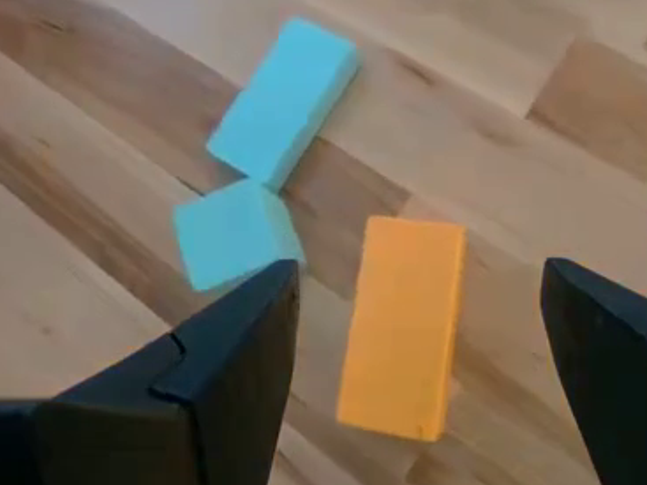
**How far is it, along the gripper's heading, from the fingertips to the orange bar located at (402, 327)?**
About 4.3 centimeters.

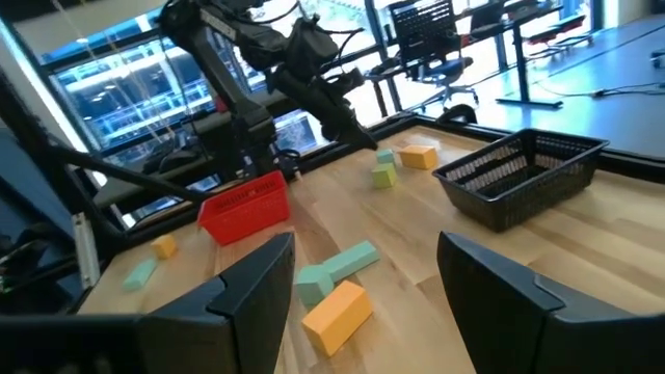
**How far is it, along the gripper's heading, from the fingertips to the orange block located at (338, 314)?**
About 14.4 centimeters.

